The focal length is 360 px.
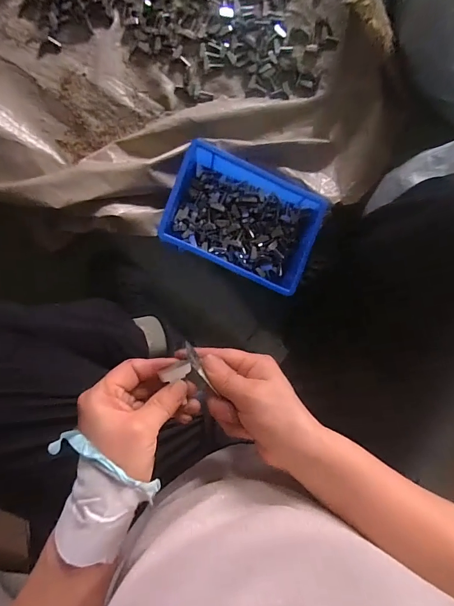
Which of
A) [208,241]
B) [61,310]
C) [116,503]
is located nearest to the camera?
[116,503]

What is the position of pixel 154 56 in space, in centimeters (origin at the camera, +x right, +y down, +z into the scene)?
(-13.0, -43.9, 64.4)

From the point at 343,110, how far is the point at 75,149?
493 millimetres

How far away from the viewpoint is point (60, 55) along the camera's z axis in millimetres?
635

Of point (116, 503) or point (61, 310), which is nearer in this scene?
point (116, 503)

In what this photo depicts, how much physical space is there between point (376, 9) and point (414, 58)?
0.10 metres

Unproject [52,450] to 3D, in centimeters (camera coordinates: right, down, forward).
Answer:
(-12.0, 10.1, 24.8)

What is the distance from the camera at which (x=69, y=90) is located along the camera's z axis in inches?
24.91

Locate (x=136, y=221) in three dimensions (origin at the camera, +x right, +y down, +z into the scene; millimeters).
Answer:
(-153, -138, 611)

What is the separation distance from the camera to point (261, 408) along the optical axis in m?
0.27

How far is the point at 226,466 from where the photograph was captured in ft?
1.09

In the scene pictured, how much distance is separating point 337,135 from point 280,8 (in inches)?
9.82

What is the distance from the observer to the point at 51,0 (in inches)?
24.44

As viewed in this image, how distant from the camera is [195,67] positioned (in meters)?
0.65

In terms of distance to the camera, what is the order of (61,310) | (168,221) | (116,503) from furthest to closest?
1. (168,221)
2. (61,310)
3. (116,503)

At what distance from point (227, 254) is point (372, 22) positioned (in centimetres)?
42.6

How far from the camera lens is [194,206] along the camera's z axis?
632 millimetres

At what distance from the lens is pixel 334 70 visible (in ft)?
2.18

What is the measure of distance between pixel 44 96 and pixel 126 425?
2.133ft

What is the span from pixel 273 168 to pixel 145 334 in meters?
0.37

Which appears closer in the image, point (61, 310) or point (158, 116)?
point (61, 310)

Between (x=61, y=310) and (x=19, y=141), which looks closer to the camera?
(x=61, y=310)

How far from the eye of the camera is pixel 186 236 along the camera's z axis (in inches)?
25.02
